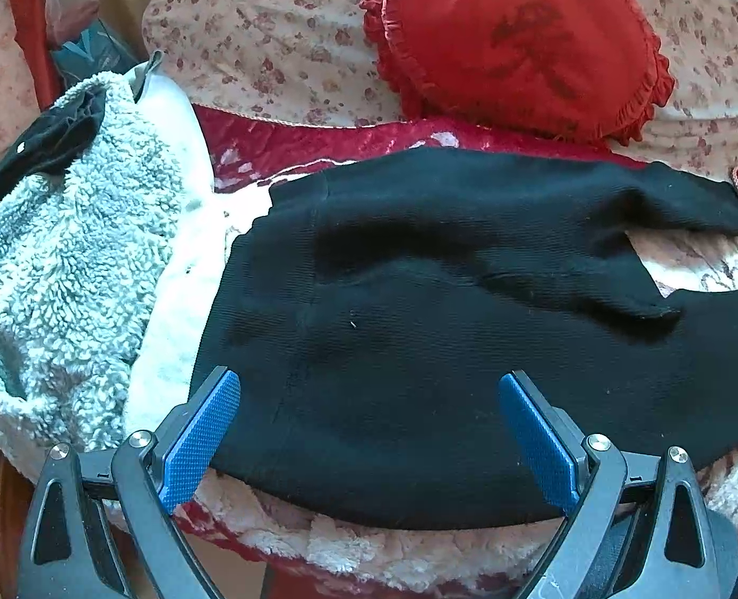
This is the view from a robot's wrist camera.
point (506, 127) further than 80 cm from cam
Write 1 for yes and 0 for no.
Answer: 0
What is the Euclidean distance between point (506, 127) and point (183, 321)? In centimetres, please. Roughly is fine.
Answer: That's roughly 40 cm.
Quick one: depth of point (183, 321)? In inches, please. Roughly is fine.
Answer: Its depth is about 8 in.
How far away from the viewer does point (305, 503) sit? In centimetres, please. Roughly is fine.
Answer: I'd say 14 cm.
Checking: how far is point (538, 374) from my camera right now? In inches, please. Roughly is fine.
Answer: That's 6 in.
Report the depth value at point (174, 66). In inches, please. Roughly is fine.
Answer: About 19 in.
